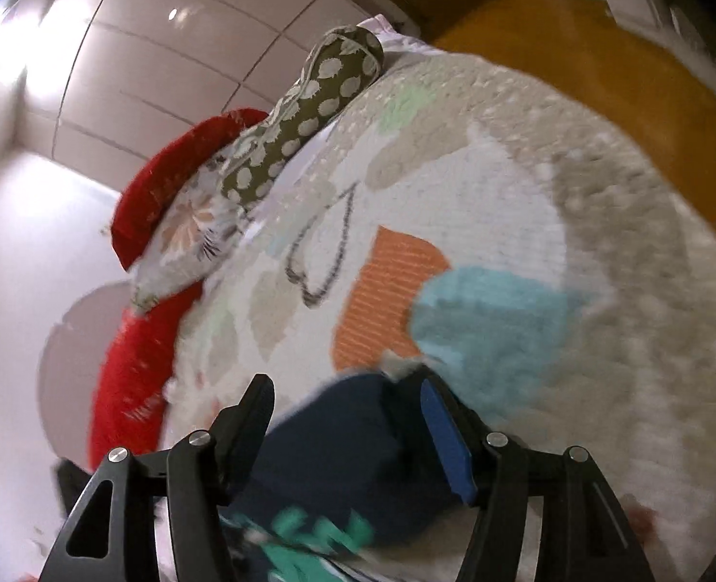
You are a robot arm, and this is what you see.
From this vantage point, how far off is pixel (351, 235) (centimetres)? Return JSON.
Answer:
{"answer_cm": 25.8}
From this vantage point, how far off is pixel (400, 239) (centimetres)? Return JSON.
Answer:
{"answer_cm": 20.7}
From this vantage point, how far off is pixel (412, 518) (centimetres)? Return JSON.
Answer:
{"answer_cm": 11.5}
From this vantage point, how far off is pixel (354, 124) (centimetres)? Return JSON.
Answer:
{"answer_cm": 35.3}
From this vantage point, how far off is pixel (132, 266) (centimetres)? Return JSON.
Answer:
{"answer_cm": 64.8}
